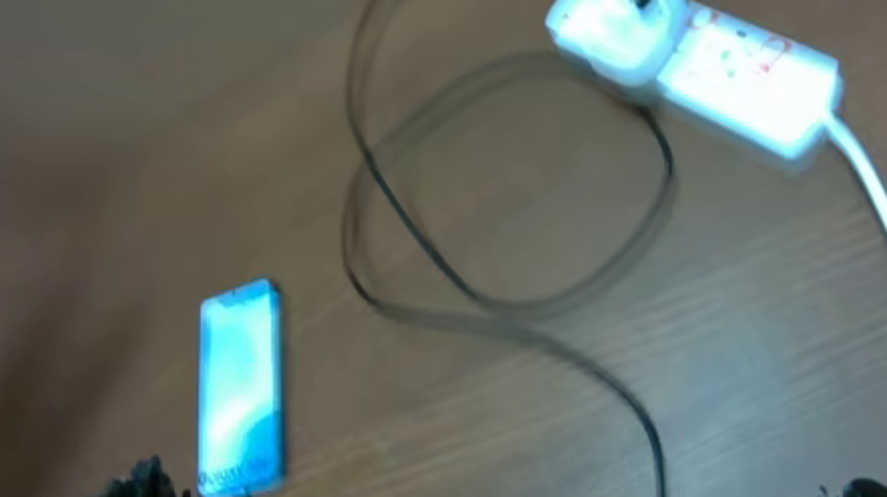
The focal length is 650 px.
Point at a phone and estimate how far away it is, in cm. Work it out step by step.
Position in the image: (239, 363)
Edges: (241, 287), (241, 495)
Size in pixels = 495 - 287 = 208 px
Physical size ≈ 16.1 cm
Distance = focal length × physical size / size in pixels = 650 × 16.1 / 208 = 50.3 cm
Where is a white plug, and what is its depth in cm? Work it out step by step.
Position in the image: (673, 51)
Edges: (672, 103), (718, 12)
Size in pixels = √((718 - 672)² + (103 - 12)²) = 102 px
Physical size ≈ 7.0 cm
Distance = focal length × physical size / size in pixels = 650 × 7.0 / 102 = 44.6 cm
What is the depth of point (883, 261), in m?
0.363
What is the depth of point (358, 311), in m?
0.487
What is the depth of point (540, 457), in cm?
39.8
